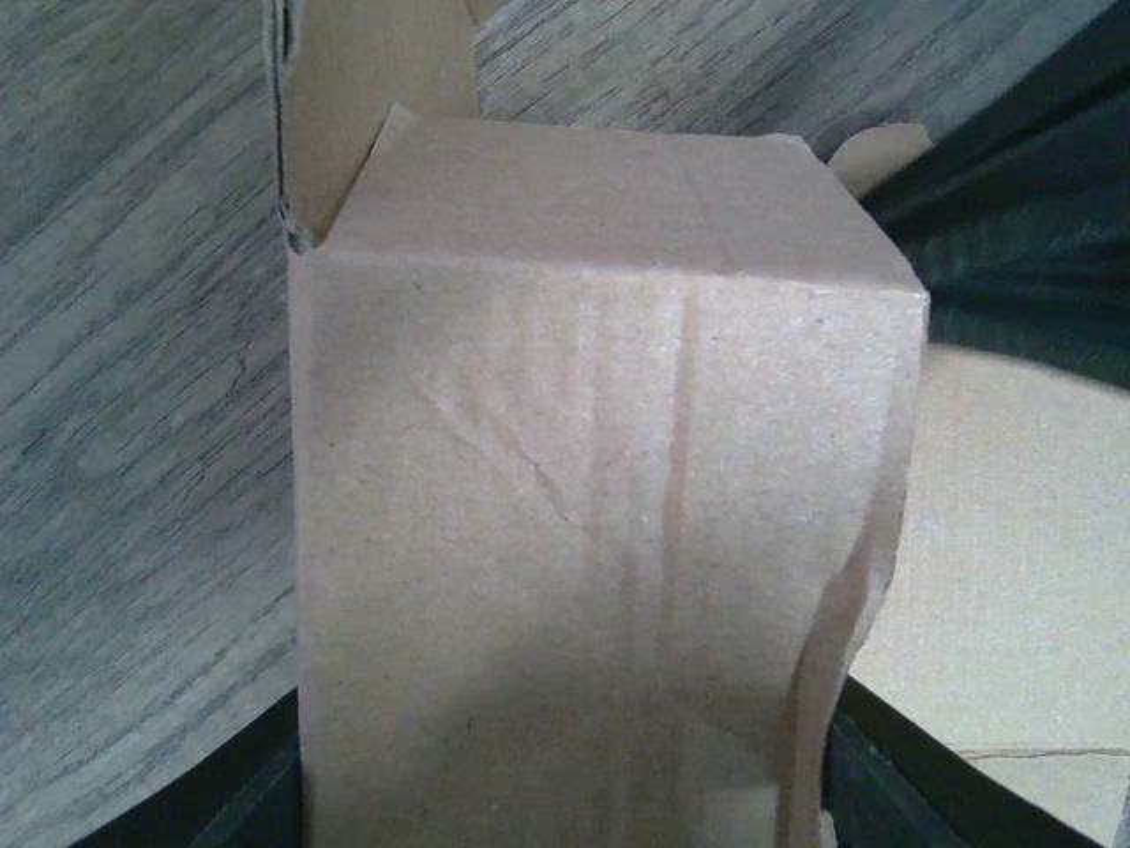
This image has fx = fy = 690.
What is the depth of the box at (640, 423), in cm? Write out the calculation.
Physical span ≈ 5.7 cm
Edges: (293, 423), (910, 423)
Span in the image = 910 - 293 = 617 px
Depth = focal length * physical span / span in the image = 690 * 5.7 / 617 = 6.4 cm
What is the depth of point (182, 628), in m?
0.165
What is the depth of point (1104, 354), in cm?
10.3
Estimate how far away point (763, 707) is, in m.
0.070
